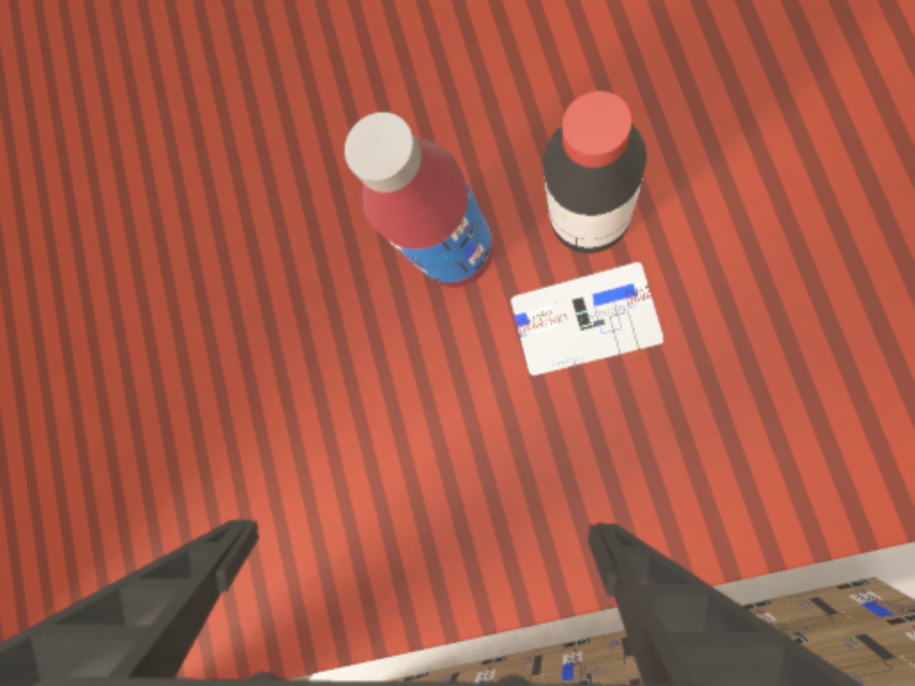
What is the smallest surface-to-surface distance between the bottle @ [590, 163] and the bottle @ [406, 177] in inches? 1.6
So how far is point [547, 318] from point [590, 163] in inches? 5.0
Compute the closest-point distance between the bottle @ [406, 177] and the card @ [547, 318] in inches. 1.0
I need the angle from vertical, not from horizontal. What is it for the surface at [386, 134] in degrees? 90
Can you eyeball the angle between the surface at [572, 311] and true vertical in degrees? 90
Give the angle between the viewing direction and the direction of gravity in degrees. 14
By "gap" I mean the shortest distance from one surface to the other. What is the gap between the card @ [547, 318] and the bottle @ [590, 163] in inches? 0.5
